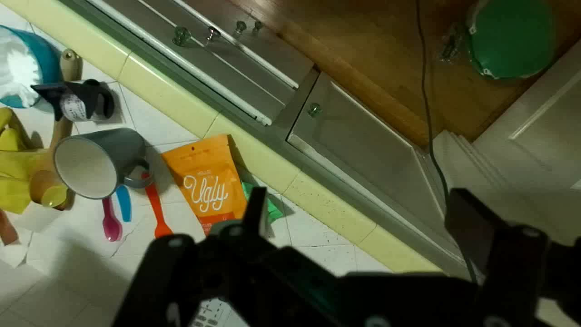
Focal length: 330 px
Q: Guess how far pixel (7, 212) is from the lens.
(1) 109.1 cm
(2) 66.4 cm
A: (2) 66.4 cm
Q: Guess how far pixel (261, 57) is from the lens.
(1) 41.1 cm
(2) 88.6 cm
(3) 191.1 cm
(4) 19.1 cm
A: (2) 88.6 cm
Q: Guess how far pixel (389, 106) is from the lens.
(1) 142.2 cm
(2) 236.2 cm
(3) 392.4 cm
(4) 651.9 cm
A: (1) 142.2 cm
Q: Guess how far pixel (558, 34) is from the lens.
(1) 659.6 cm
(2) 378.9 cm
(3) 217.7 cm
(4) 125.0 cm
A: (4) 125.0 cm
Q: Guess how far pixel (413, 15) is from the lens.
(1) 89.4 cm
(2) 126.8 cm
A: (2) 126.8 cm
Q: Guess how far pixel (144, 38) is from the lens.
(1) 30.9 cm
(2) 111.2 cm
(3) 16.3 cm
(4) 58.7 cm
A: (4) 58.7 cm
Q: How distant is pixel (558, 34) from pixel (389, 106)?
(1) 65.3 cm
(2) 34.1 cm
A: (1) 65.3 cm
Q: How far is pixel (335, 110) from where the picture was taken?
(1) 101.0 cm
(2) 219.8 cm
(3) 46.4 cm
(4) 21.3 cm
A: (1) 101.0 cm
